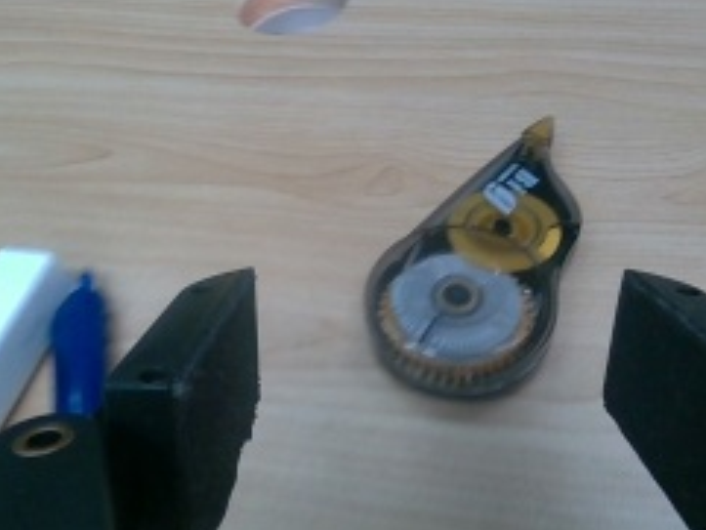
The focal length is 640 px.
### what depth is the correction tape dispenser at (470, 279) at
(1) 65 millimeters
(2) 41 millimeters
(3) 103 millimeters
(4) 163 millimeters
(4)

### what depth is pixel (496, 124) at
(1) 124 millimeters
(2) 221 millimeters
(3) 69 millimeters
(2)

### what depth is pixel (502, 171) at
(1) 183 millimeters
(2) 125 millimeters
(1)

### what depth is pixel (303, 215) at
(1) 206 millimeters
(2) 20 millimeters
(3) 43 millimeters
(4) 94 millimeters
(1)

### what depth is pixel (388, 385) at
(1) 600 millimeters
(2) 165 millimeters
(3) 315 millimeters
(2)

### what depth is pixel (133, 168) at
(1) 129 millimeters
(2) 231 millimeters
(2)

